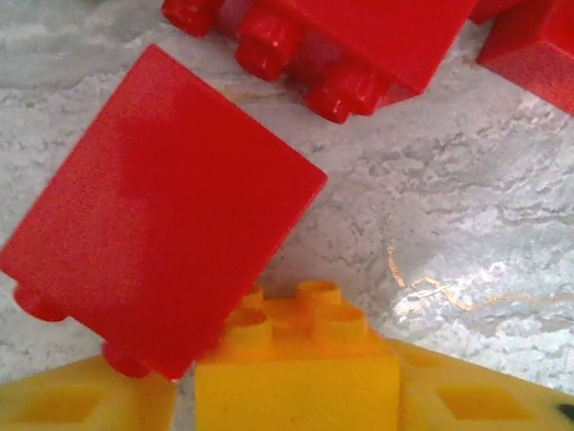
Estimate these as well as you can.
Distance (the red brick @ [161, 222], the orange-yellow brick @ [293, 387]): 3.1 cm
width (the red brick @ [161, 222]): 3.1 cm
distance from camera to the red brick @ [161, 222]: 6.1 cm
